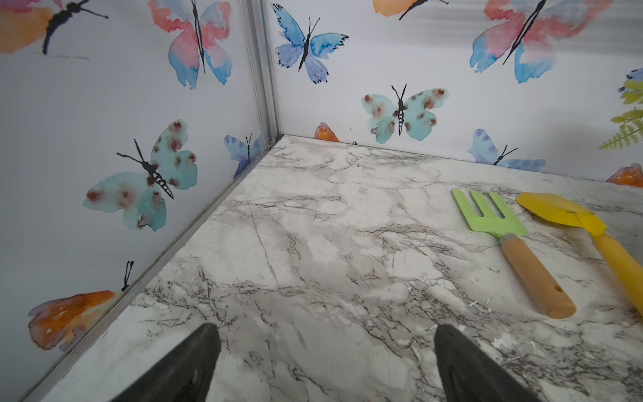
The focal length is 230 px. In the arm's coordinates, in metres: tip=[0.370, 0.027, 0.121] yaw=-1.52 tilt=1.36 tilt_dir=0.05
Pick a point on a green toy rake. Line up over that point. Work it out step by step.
Green toy rake: pixel (494, 215)
Spot straight below the gripper: below the image
Gap right in the image ≈ 0.231 m
Gap up in the image ≈ 0.185 m
Image right, in the arm's axes = (cos(yaw), sin(yaw)) = (cos(-1.52), sin(-1.52)) = (0.051, -0.999)
Image up, in the arm's axes = (-sin(yaw), cos(yaw)) = (0.999, 0.051)
Move = gap right × image right + gap up × image up = 0.231 × (0.051, -0.999) + 0.185 × (0.999, 0.051) = (0.197, -0.221) m
Target = tip + move = (0.370, 0.027) + (0.197, -0.221) = (0.567, -0.194) m
Length of the move = √(0.197² + (-0.221)²) = 0.296 m
Lined up to begin with (within 0.02 m)? 0.296 ≥ 0.02, so no
